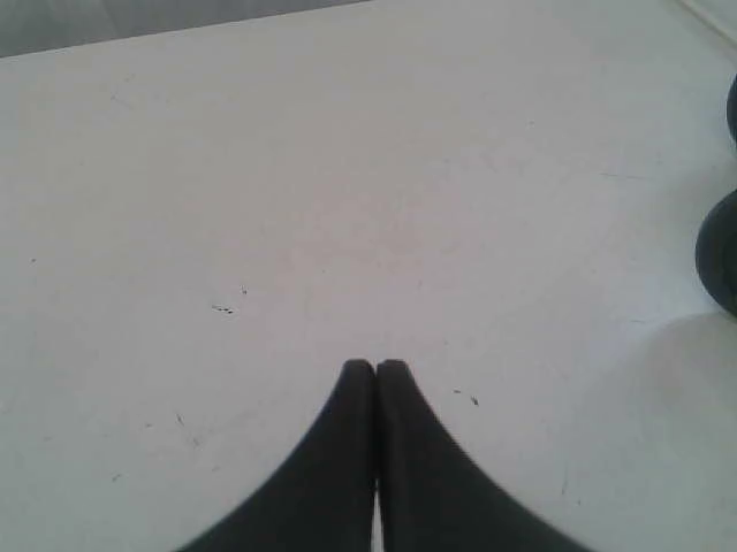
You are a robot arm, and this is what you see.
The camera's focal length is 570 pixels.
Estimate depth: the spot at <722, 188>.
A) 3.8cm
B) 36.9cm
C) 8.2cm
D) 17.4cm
B) 36.9cm
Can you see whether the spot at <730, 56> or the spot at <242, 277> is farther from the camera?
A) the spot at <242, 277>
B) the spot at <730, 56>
B) the spot at <730, 56>
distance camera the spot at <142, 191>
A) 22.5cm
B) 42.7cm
B) 42.7cm
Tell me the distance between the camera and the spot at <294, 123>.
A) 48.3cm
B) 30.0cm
A) 48.3cm
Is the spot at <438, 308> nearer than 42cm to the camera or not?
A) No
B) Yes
B) Yes
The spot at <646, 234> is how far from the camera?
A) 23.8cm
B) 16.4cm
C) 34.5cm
C) 34.5cm
